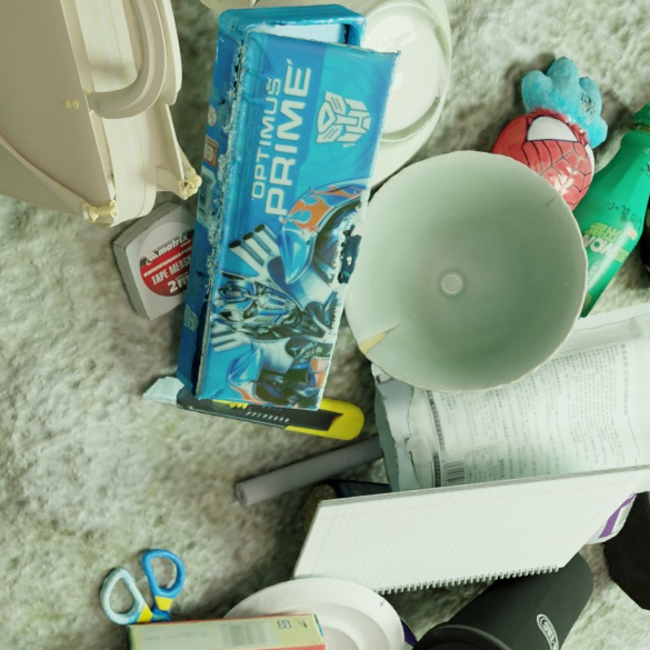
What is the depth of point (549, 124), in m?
0.731
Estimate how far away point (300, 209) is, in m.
0.573
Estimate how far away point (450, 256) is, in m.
0.712
